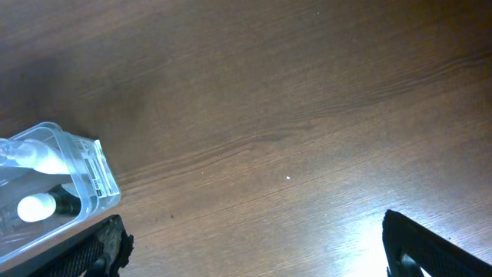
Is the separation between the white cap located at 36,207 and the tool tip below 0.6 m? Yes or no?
yes
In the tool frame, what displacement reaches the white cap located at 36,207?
0.237 m left; 0.118 m down; 0.149 m forward
